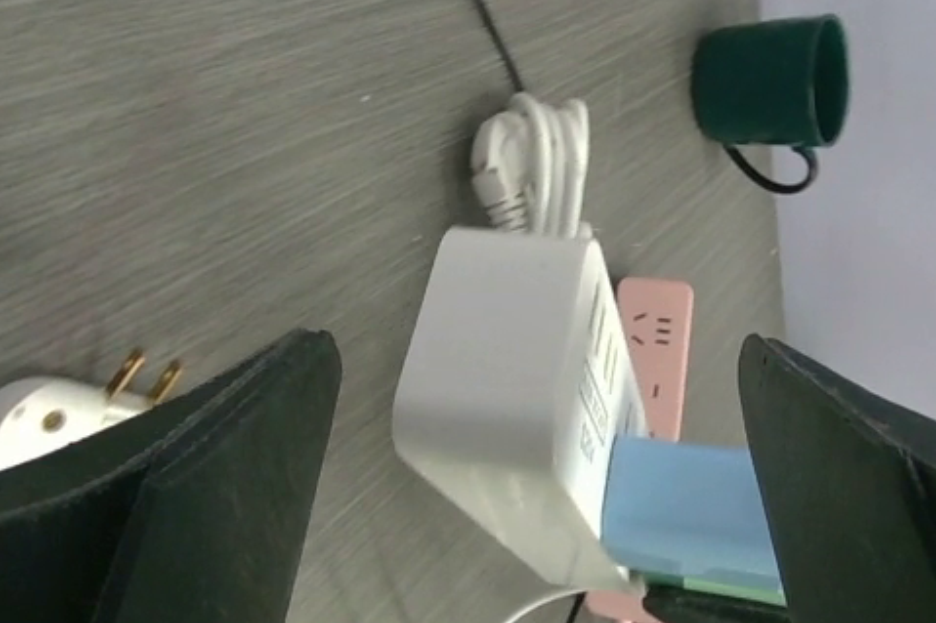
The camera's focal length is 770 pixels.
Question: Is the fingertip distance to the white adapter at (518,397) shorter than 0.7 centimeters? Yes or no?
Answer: no

